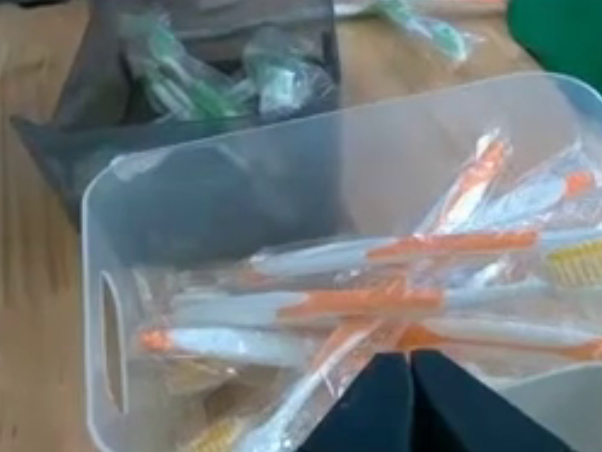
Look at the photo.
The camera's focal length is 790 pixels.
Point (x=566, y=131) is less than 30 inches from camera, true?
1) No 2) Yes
2
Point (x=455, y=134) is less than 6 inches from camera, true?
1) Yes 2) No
2
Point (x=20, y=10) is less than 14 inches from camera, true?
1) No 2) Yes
1
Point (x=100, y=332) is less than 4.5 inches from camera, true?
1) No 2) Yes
1
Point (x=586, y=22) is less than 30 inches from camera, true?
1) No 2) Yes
2
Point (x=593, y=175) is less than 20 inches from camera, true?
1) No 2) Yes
2
